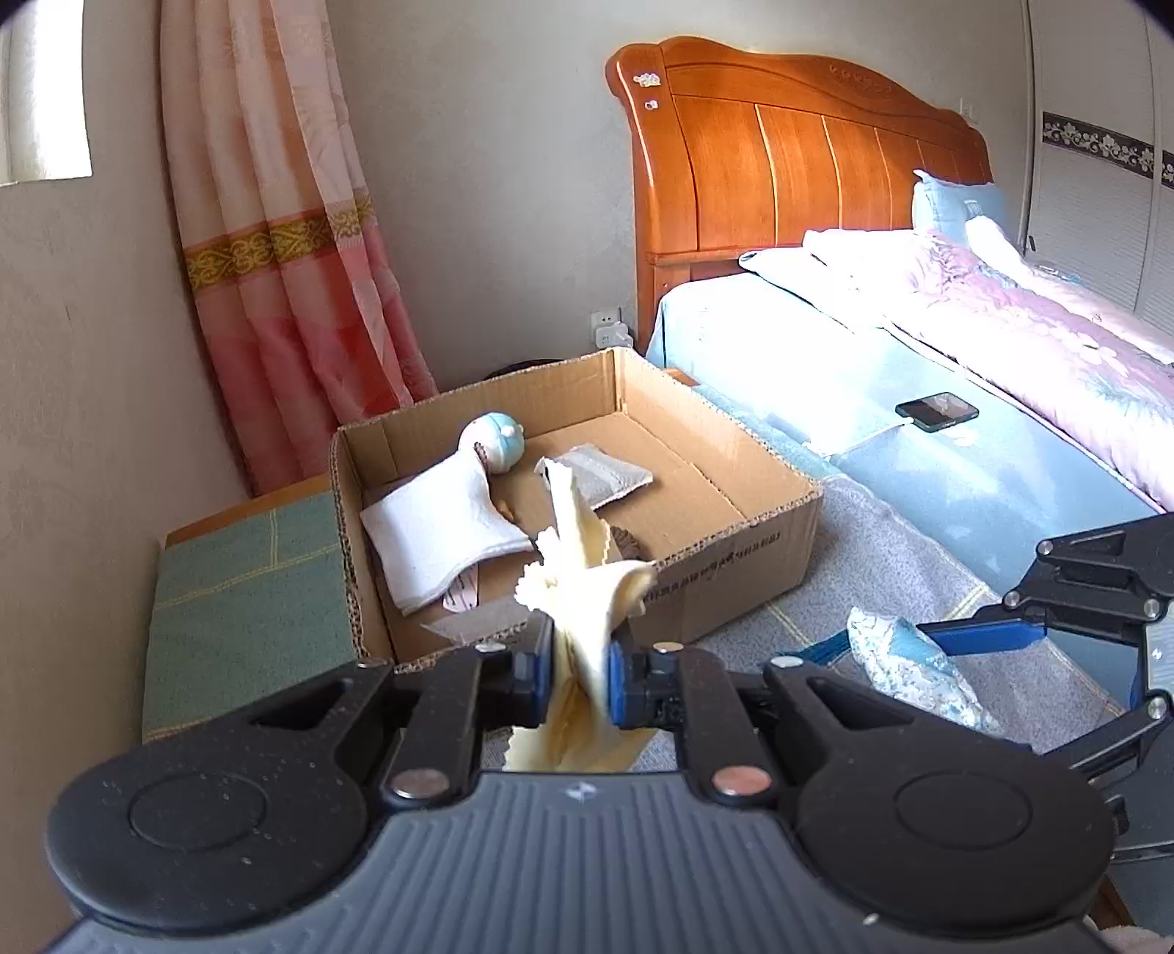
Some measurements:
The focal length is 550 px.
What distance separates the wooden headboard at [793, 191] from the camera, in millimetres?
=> 1183 millimetres
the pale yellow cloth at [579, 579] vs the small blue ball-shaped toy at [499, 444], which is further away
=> the small blue ball-shaped toy
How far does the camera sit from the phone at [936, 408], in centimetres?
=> 70.4 centimetres
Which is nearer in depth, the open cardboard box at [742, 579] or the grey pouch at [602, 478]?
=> the open cardboard box
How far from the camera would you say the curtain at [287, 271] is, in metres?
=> 0.657 metres
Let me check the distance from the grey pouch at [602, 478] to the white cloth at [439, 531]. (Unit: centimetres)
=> 11.4 centimetres
